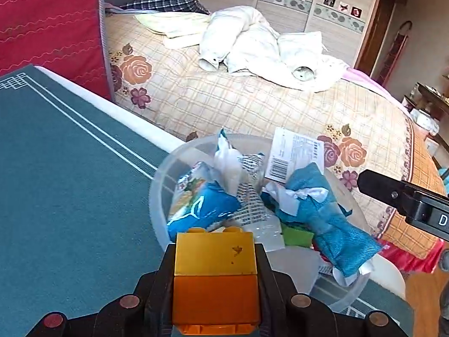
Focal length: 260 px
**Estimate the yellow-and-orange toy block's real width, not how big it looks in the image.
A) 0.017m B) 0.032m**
B

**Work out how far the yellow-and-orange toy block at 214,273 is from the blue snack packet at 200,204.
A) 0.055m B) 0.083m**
B

